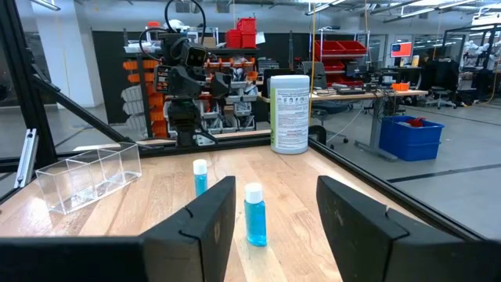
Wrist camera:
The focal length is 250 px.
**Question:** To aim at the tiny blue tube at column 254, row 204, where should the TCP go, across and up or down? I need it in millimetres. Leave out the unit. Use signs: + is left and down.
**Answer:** [7, 141]

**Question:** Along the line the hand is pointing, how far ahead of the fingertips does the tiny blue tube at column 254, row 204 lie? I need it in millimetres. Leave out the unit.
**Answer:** 189

